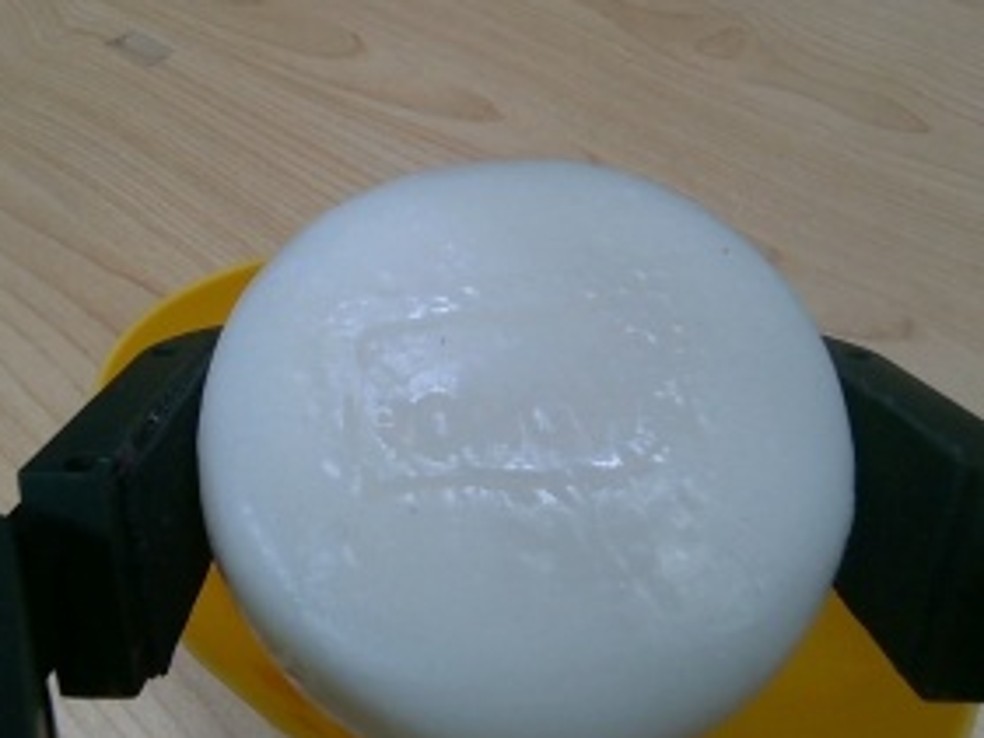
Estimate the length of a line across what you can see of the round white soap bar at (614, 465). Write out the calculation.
True size ~ 6.2 cm
Endpoints: (201, 465), (849, 465)
Size in the image = 849 - 201 = 648 px
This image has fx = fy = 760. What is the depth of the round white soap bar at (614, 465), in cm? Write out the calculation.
Depth = focal length * true size / size in the image = 760 * 6.2 / 648 = 7.3 cm
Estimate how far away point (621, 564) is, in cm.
6.5
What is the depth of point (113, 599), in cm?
6.7
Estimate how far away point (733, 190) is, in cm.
19.3
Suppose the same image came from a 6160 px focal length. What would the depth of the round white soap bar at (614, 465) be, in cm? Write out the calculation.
Depth = focal length * true size / size in the image = 6160 * 6.2 / 648 = 58.9 cm
